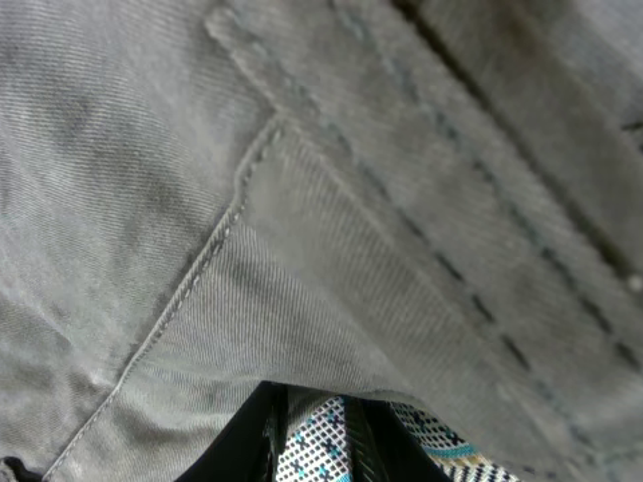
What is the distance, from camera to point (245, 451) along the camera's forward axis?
61 millimetres

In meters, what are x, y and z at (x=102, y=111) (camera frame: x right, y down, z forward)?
(-0.048, -0.028, 0.094)

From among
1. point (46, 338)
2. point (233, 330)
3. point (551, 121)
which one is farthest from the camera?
point (46, 338)

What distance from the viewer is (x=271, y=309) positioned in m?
0.090

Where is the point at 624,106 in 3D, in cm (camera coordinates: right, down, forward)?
(4.3, -1.9, 6.2)

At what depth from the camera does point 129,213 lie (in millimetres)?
98

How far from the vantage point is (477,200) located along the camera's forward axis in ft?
0.217

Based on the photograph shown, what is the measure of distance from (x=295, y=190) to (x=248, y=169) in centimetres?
1.0

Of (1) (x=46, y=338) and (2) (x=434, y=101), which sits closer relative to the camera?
(2) (x=434, y=101)

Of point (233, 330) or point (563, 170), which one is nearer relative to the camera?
point (563, 170)

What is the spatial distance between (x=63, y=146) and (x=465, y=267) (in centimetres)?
9.1

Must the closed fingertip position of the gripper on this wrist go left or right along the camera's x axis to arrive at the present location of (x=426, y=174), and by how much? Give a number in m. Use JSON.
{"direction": "right", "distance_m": 0.018}

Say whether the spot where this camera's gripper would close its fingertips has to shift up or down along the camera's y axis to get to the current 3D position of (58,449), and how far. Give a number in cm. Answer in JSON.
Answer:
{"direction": "down", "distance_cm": 3.2}

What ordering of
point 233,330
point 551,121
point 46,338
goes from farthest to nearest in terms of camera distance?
point 46,338 → point 233,330 → point 551,121

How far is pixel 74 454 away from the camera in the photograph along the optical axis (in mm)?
133

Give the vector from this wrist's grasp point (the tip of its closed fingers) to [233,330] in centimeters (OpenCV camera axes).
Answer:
(-1.8, -1.5, 0.1)

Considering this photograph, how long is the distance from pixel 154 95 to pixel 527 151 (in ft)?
0.228

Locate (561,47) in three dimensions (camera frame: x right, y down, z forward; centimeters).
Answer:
(3.4, -2.7, 6.1)

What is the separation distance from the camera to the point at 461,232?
6.8cm

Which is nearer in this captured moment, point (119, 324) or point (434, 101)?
point (434, 101)

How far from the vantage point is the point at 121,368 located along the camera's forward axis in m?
0.115

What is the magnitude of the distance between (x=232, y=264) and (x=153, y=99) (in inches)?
1.46

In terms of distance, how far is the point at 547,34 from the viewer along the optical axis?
6.1 cm

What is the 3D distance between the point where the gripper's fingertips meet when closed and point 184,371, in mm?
35

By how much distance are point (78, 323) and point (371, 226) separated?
3.59 inches

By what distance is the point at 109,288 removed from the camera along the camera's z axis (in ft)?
0.352
